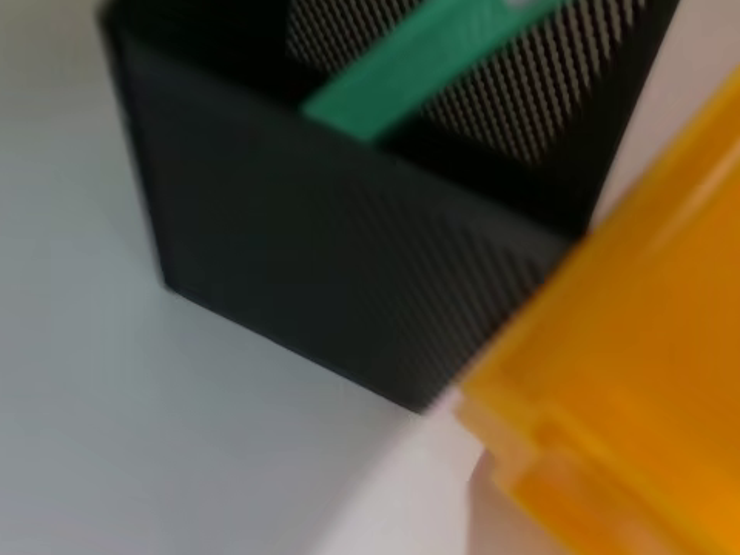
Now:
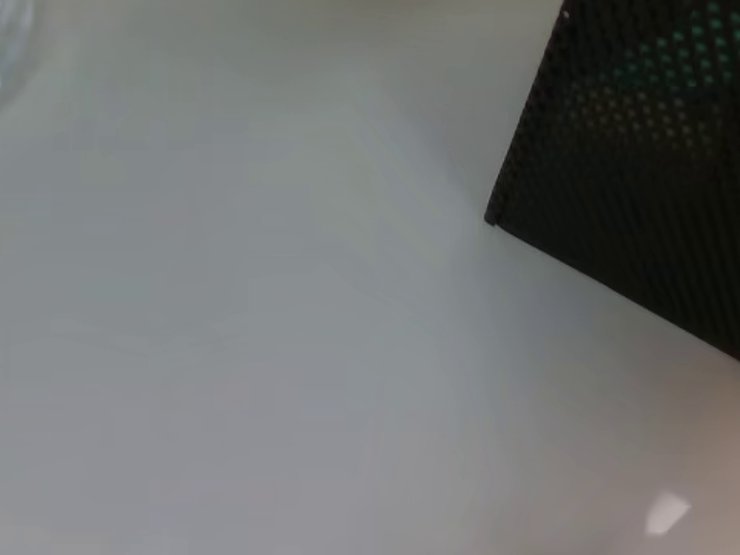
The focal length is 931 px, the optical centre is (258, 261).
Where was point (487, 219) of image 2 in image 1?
[164, 285]
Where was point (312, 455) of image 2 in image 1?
[1, 530]
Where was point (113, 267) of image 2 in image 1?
out of view
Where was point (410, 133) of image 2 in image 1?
[96, 208]
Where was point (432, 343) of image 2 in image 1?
[117, 407]
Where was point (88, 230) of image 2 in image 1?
out of view
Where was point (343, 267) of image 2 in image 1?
[32, 342]
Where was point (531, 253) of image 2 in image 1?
[207, 314]
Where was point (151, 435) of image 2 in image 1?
out of view
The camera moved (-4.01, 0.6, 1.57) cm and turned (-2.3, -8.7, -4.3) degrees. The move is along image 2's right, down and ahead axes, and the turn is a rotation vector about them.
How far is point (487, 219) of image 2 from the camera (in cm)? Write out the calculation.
Match in image 1: (164, 285)
Lens distortion: small
Without the rotation = (164, 285) rotated by (2.3, 8.7, 4.3) degrees = (305, 246)
Disparity in x = 305 - 487 = -182 px
Pixels from centre = 305 - 258 = 47 px
Depth = (focal length · move right - pixels from centre · move ahead) / disparity = (931 · (-4.01) - 47 · 1.57) / (-182) = (-3733.31 - 73.79) / (-182) = -3807.1 / (-182) = 20.9 cm
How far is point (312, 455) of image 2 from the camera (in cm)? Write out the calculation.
Match in image 1: (1, 530)
Lens distortion: small
Without the rotation = (1, 530) rotated by (2.3, 8.7, 4.3) degrees = (133, 468)
Disparity in x = 133 - 312 = -179 px
Pixels from centre = 133 - 258 = -125 px
Depth = (focal length · move right - pixels from centre · move ahead) / disparity = (931 · (-4.01) - (-125) · 1.57) / (-179) = (-3733.31 - (-196.25)) / (-179) = -3537.06 / (-179) = 19.8 cm
